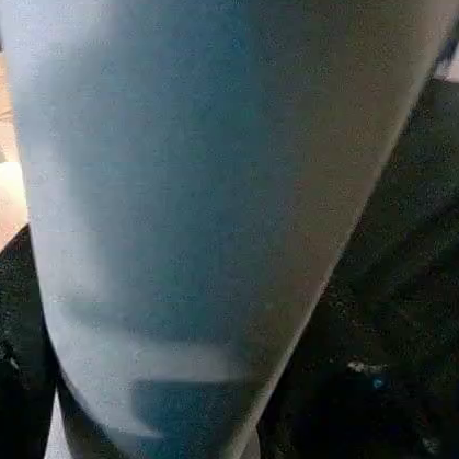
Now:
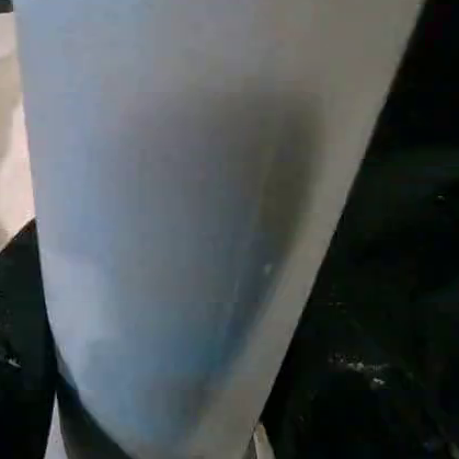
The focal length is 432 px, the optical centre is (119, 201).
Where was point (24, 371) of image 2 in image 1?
on the gripper
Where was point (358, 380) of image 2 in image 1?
on the gripper
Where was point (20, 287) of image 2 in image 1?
on the gripper
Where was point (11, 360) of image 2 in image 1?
on the gripper
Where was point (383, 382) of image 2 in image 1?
on the gripper
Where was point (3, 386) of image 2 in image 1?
on the gripper
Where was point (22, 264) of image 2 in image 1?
on the gripper
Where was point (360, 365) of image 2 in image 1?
on the gripper
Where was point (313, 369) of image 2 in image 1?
on the gripper
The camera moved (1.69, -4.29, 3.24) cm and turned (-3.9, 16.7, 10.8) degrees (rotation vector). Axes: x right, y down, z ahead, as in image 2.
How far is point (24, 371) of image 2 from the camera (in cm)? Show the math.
Match in image 1: it moves with the camera, so can't triangulate
Depth by eye: about 6.7 cm
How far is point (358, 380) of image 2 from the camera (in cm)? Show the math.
Match in image 1: it moves with the camera, so can't triangulate
Depth by eye: about 6.3 cm
